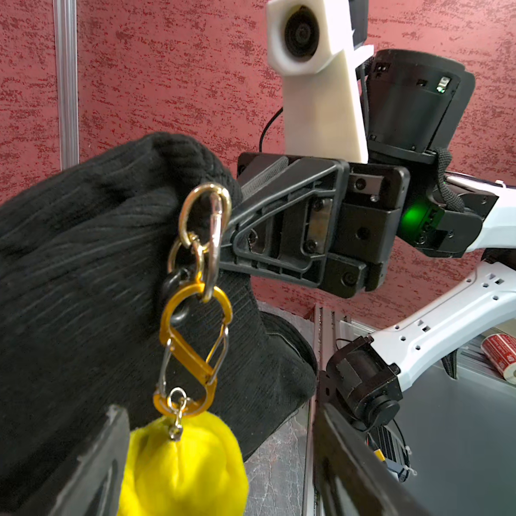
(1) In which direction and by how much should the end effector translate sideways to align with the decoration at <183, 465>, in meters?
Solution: left by 0.012
